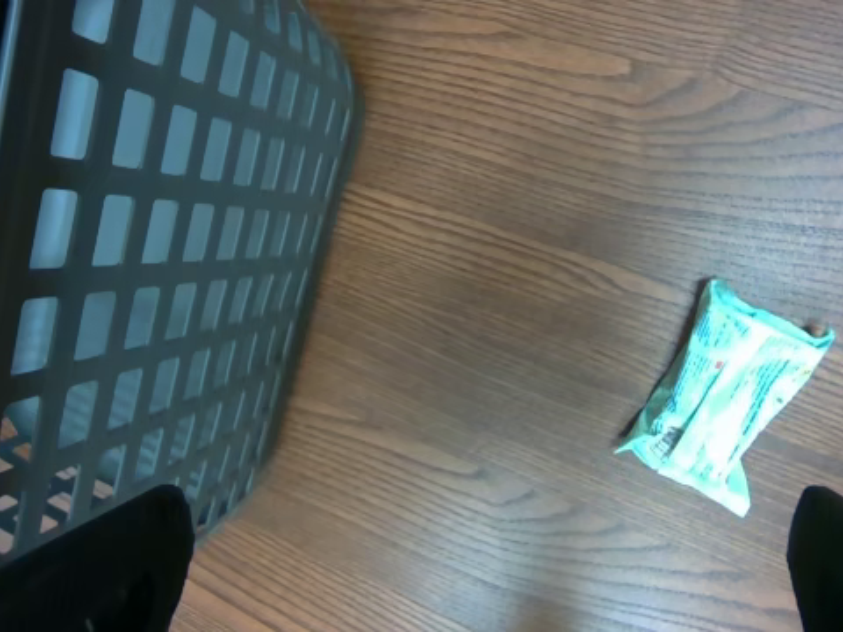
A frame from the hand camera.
What's the approach distance from the fingertips to the green packet near column 749, row 359? [inches]
Answer: Roughly 8.8 in.
What's the approach distance from the fingertips to the grey plastic lattice basket near column 113, row 308? [inches]
Answer: Roughly 4.8 in.
How far laterally do the gripper fingers have to travel to be aligned with the grey plastic lattice basket near column 113, row 308? [inches]
Answer: My estimate is 5.4 in to the left.
sideways offset the green packet near column 749, row 359 vs gripper
[inches]
Answer: It's 6.3 in to the right.
